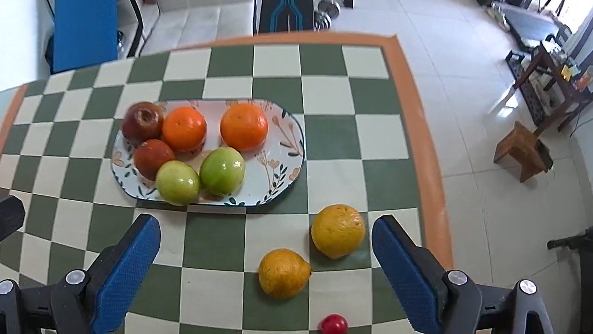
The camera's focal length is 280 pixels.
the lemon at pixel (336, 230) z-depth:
294mm
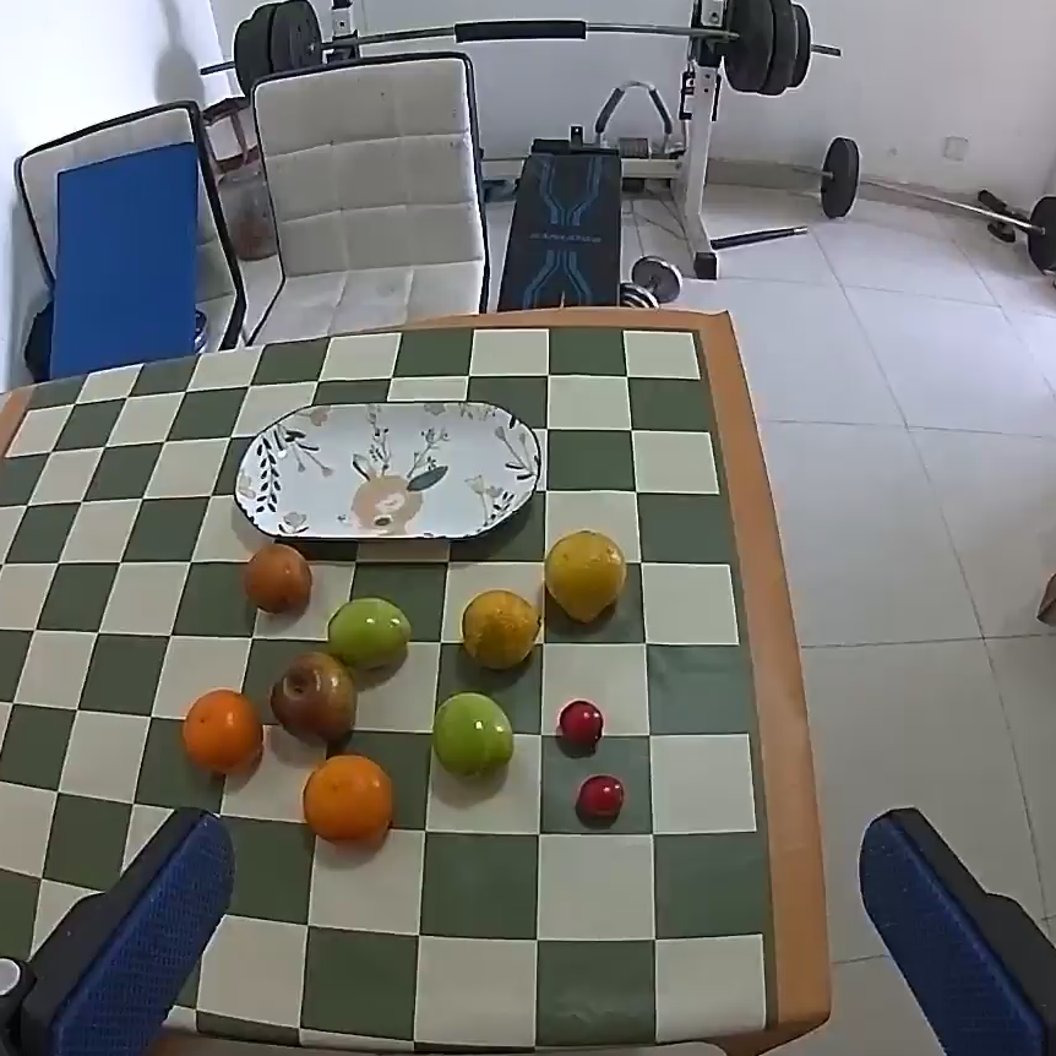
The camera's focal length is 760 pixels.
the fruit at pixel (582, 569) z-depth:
577mm
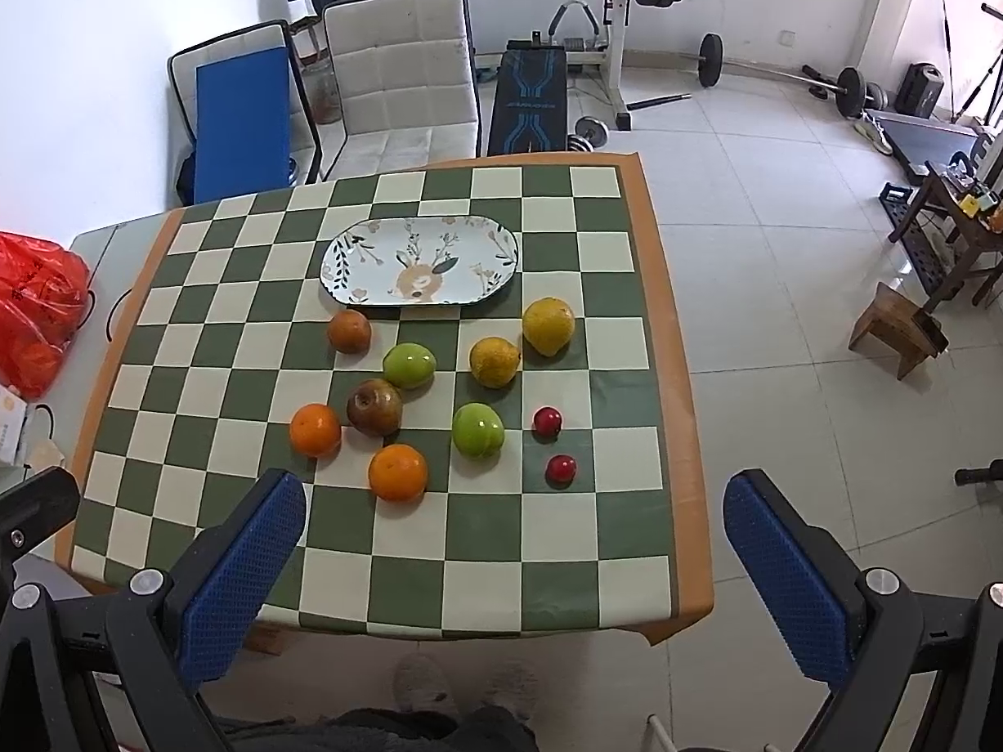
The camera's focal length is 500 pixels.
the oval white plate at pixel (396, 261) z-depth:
713mm
